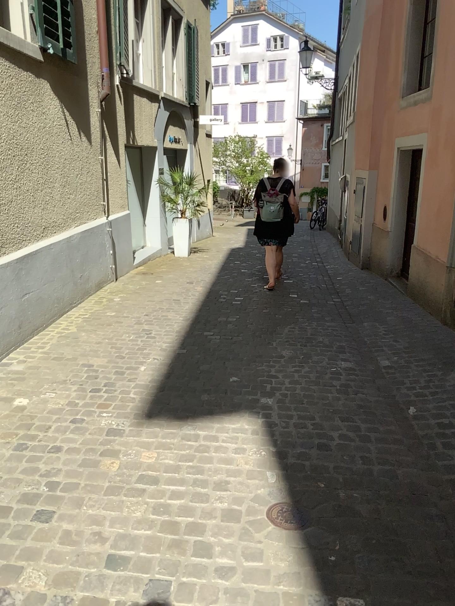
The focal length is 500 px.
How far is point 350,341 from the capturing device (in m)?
4.27

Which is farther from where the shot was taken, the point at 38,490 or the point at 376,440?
the point at 376,440

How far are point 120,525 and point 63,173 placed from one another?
12.8 feet

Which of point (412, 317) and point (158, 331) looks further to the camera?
point (412, 317)

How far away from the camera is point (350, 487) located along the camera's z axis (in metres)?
2.26

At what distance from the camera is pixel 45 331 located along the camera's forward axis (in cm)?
425

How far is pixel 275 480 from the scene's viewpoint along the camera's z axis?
2.30 meters

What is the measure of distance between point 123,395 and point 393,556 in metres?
1.82

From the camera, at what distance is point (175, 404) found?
9.92 ft

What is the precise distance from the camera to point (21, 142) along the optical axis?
4.05 meters

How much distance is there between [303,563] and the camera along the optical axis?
5.95 ft

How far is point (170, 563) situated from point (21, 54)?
160 inches

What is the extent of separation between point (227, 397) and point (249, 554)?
1.34 metres

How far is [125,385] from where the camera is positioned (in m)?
3.26

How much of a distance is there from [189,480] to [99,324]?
250 centimetres

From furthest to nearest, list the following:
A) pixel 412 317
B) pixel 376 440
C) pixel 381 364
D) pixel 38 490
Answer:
pixel 412 317 → pixel 381 364 → pixel 376 440 → pixel 38 490

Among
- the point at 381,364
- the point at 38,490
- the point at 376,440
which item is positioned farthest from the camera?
the point at 381,364

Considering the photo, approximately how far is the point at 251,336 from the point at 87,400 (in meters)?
1.72

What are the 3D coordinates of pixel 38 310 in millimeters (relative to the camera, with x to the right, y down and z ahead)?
(-1611, 75, 4270)

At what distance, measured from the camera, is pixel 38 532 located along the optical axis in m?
1.92

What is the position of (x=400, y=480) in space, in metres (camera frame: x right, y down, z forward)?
(0.79, 0.83, 2.32)

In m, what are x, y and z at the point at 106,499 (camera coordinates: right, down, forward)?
(-0.51, 0.83, 2.12)

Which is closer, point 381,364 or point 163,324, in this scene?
point 381,364
